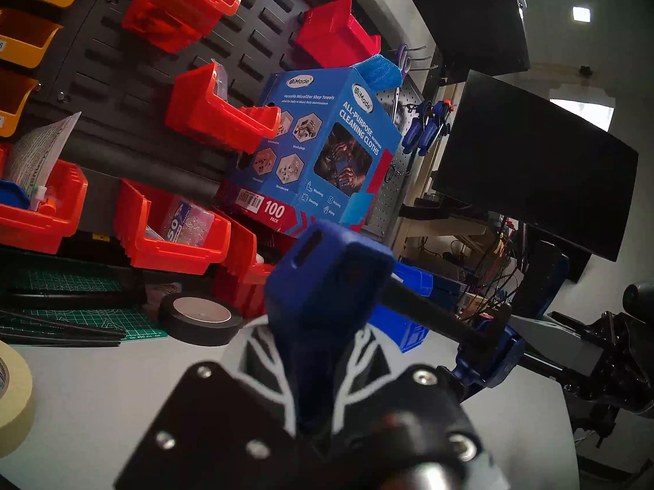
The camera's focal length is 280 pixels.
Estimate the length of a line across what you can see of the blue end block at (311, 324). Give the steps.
Real size: about 3.1 cm
Edges: (265, 303), (350, 342)
Size in pixels = sqrt((350 - 265)^2 + (342 - 303)^2) = 94 px
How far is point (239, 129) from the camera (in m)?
0.329
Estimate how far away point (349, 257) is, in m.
0.080
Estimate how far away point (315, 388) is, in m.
0.099
